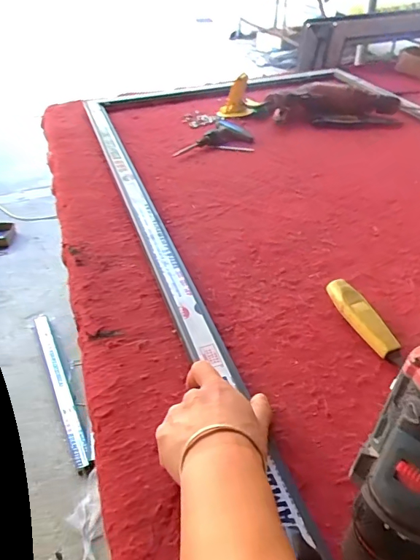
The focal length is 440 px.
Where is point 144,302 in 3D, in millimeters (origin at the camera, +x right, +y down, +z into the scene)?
(-81, 28, 551)

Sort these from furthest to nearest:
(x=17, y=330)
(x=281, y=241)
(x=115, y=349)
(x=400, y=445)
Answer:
(x=17, y=330) → (x=281, y=241) → (x=115, y=349) → (x=400, y=445)

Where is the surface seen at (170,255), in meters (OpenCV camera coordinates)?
(-0.053, -0.033, 0.602)

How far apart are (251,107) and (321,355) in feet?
2.324

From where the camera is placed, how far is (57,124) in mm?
1051

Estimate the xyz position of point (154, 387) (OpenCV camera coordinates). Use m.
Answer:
(-0.057, 0.110, 0.451)

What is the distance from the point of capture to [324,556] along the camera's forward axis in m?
0.313

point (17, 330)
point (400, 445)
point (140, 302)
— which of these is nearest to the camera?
point (400, 445)

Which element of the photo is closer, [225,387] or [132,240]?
[225,387]

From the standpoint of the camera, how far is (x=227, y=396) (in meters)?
0.363

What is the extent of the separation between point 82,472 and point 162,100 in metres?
1.020

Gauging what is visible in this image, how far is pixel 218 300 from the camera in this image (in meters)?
0.549

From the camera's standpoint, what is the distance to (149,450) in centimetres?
39.9

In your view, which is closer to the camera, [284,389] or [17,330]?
[284,389]

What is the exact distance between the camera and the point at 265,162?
83.7 cm

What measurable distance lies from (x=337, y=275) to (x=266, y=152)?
38.8 centimetres

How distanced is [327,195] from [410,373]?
58.3 cm

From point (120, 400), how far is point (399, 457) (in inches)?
11.78

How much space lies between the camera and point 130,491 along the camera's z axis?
372mm

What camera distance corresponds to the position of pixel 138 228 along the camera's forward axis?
664 millimetres

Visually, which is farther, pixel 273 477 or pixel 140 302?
pixel 140 302

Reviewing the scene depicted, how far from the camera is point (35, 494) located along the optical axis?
3.925 ft

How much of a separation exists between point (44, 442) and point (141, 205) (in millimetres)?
949
